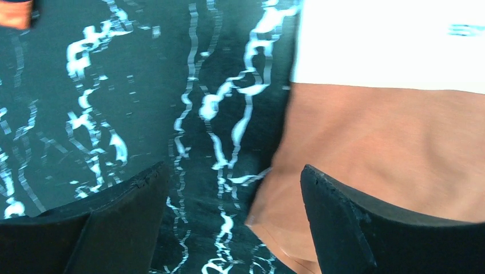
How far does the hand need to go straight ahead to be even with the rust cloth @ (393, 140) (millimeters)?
around 30 mm
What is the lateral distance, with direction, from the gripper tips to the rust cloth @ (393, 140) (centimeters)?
right by 11.4 cm
